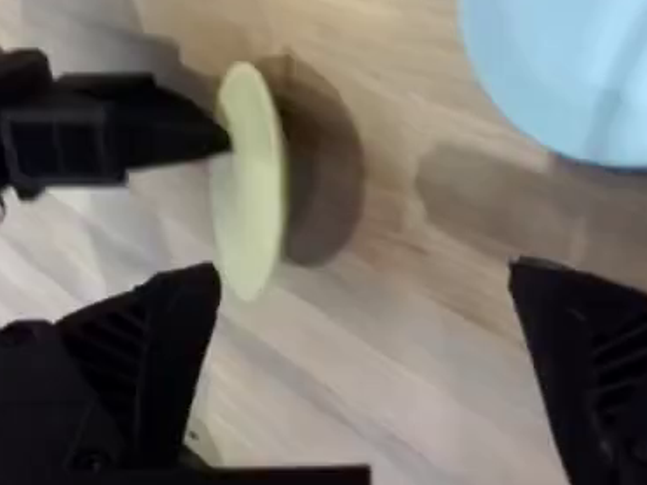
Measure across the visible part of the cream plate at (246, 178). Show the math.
Real size ≈ 11.3 cm
Edges: (249, 63), (249, 300)
Size in pixels = 300 - 63 = 237 px
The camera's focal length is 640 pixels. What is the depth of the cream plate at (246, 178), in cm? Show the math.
Distance = focal length × real size / size in pixels = 640 × 11.3 / 237 = 30.5 cm
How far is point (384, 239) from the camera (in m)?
0.31
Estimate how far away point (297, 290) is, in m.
0.36
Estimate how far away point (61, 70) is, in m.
0.44
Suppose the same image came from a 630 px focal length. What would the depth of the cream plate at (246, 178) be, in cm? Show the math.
Distance = focal length × real size / size in pixels = 630 × 11.3 / 237 = 30.0 cm
